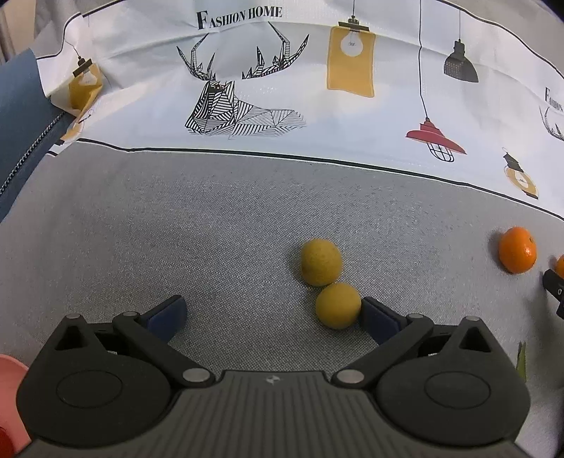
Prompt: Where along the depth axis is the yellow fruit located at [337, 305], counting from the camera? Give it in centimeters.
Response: about 13.6 centimeters

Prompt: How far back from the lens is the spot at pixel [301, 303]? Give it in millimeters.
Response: about 151 millimeters

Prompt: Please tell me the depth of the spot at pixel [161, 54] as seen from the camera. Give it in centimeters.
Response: about 28.5 centimeters

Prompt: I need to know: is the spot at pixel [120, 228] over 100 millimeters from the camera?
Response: yes

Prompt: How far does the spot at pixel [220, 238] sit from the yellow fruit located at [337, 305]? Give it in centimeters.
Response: about 8.9 centimeters

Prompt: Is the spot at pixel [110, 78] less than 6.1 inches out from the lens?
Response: no

